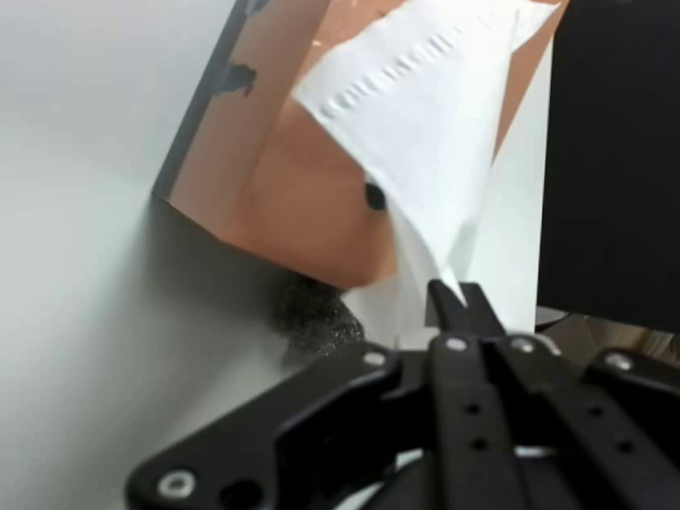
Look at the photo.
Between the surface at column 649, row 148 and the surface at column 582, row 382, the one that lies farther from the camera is the surface at column 649, row 148.
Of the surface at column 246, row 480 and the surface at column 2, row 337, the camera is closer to the surface at column 246, row 480.
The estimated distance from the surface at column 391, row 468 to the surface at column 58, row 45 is 26.3 cm.
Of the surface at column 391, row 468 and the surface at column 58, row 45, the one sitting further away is the surface at column 58, row 45.
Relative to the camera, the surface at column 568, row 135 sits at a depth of 65.4 cm.
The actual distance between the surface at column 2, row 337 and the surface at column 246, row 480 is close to 27.9 cm.
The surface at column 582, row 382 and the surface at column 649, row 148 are 62.2 cm apart.
